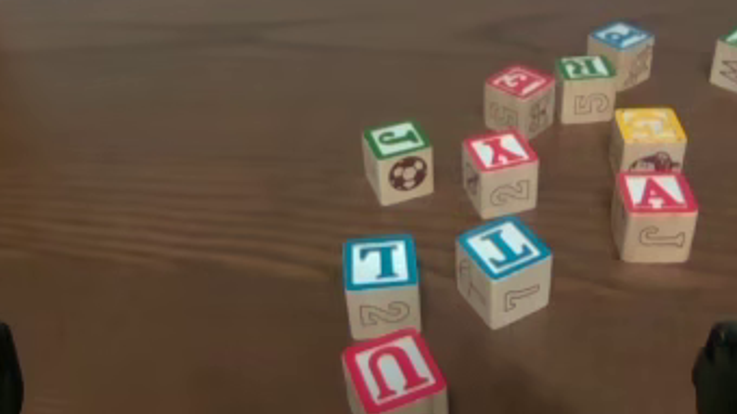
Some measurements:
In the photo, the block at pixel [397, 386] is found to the right of the gripper.
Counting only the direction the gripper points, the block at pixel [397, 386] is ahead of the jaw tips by 11 centimetres.
